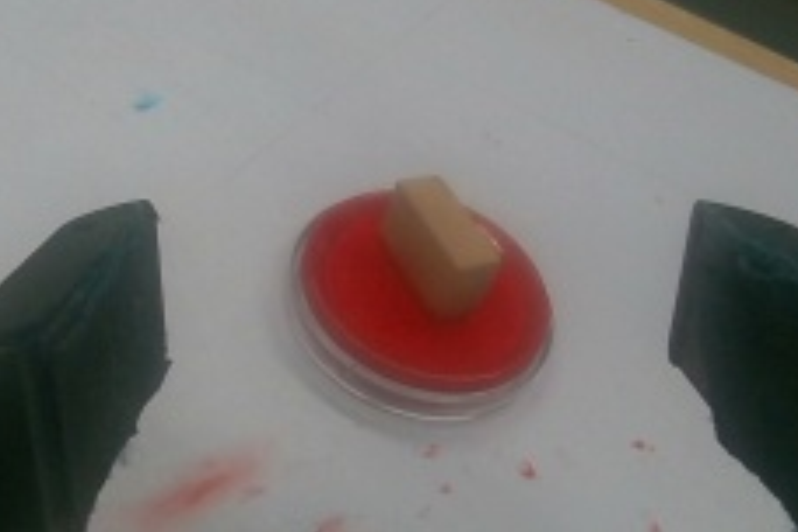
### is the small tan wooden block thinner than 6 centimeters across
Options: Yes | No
Yes

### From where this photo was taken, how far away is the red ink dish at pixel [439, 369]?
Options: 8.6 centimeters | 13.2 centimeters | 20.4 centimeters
20.4 centimeters

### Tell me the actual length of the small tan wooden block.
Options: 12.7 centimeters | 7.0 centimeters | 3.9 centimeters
3.9 centimeters

